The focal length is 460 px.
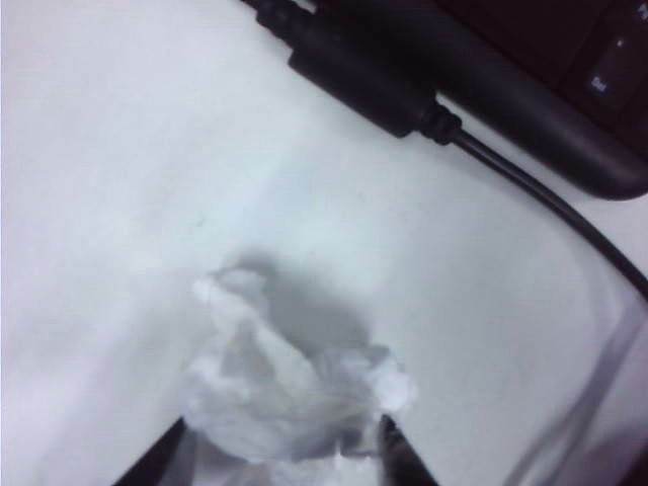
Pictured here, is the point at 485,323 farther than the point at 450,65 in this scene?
Yes

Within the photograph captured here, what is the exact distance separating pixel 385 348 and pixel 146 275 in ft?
0.220

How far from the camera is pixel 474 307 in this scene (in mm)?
137

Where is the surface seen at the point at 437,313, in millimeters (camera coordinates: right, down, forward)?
(32, 21, 135)

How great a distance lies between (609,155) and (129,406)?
0.143m

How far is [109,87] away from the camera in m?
0.112

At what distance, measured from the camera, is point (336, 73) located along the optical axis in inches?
4.44

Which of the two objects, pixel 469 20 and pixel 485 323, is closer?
pixel 469 20

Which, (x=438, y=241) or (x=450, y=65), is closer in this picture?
(x=450, y=65)

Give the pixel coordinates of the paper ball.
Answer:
(295, 396)

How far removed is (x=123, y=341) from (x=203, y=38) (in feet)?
0.261

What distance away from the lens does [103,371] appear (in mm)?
120

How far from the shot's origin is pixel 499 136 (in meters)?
0.130

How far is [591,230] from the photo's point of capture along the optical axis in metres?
0.136

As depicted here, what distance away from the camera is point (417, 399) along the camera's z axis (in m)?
0.137

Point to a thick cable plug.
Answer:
(385, 82)

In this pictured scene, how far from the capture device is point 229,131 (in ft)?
0.389

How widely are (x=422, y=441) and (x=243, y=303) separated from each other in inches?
2.80

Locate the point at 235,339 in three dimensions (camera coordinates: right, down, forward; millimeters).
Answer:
(-23, 24, 114)
